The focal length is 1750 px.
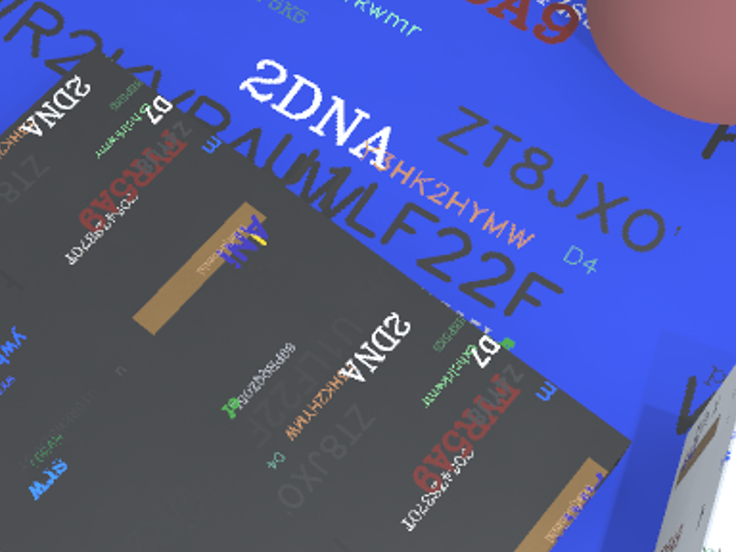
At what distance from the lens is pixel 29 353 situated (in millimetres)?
512

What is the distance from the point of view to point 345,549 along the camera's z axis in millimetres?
495

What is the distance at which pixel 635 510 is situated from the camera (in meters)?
0.529

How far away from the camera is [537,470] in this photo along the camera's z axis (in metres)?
0.512

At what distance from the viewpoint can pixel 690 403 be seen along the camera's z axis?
54.7 centimetres

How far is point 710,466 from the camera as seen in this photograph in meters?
0.477

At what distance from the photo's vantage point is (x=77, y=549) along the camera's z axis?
487 mm

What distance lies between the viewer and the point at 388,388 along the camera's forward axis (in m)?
0.519
